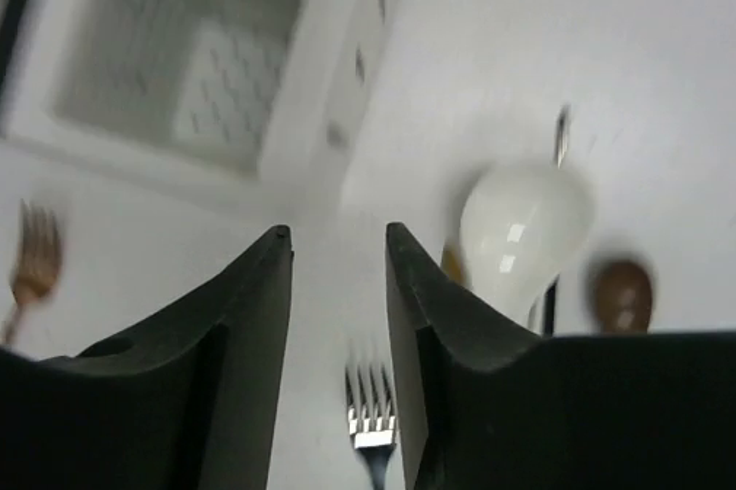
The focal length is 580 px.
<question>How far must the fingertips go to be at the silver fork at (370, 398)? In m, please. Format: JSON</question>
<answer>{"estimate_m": 0.204}</answer>
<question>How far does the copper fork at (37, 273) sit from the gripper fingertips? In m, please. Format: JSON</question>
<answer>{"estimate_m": 0.259}</answer>
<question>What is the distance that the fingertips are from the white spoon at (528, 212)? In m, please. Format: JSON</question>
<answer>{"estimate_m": 0.196}</answer>
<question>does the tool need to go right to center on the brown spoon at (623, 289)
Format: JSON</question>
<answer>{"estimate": true}</answer>
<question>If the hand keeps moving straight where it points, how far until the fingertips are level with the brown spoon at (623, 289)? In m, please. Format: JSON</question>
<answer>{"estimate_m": 0.059}</answer>
